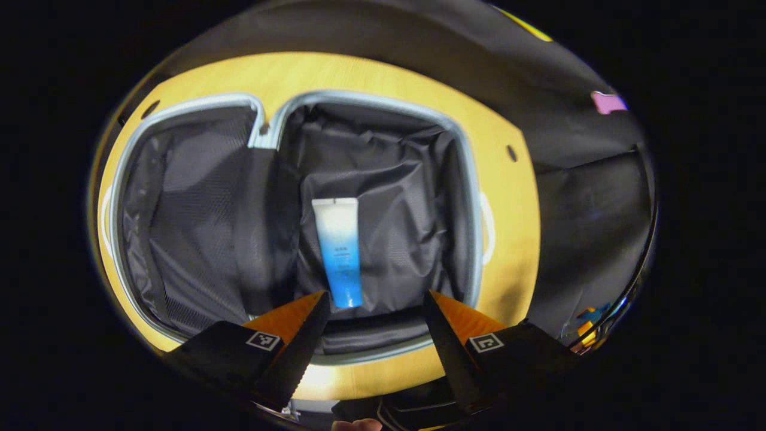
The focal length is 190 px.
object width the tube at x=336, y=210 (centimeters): 4
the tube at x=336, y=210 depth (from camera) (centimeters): 19
